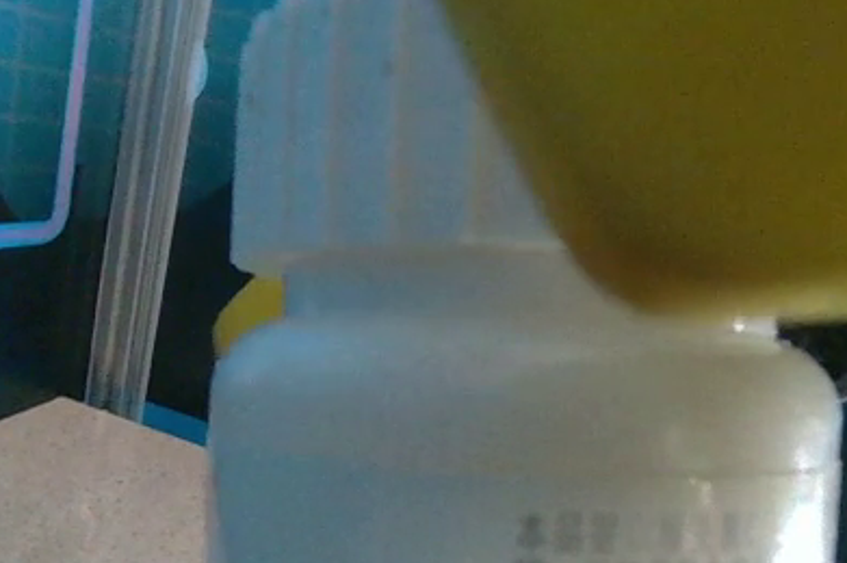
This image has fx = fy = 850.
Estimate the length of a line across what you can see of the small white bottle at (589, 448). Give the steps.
Actual span ≈ 4.2 cm
Endpoints: (211, 438), (839, 455)
Apparent span = sqrt((839 - 211)^2 + (455 - 438)^2) = 628 px
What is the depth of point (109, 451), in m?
0.654
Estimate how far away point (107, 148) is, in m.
0.676
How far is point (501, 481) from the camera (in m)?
0.046
